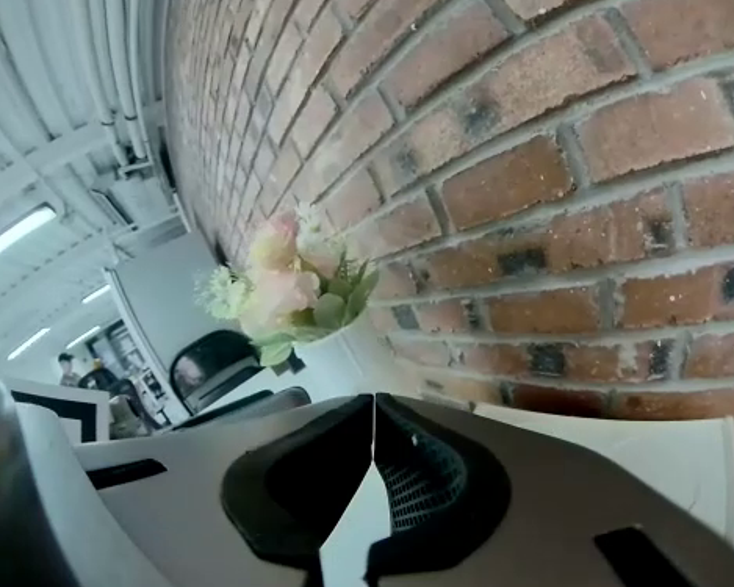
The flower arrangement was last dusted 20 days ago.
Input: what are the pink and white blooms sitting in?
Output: a white vase
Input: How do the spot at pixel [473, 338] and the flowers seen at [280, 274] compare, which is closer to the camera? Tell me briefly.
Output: The closer one is the flowers seen at [280, 274].
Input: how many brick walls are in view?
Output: There is one brick wall.
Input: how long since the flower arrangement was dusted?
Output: 20 days
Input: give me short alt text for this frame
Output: Gripper facing a flower arrangement by a brick wall
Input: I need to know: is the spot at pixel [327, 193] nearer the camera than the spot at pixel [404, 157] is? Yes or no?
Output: no
